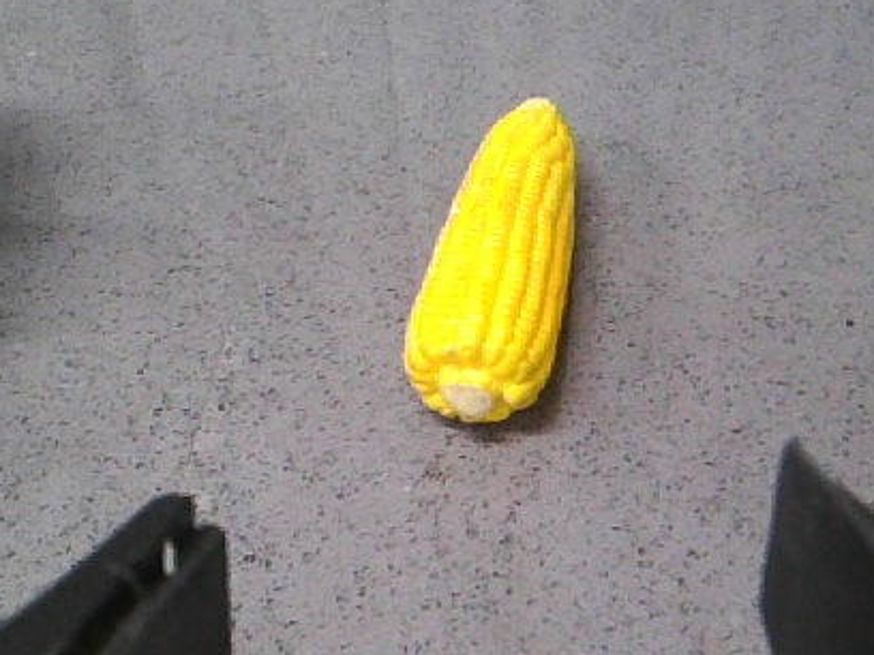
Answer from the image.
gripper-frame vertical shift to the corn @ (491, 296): down: 60 millimeters
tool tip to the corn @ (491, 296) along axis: 229 millimeters
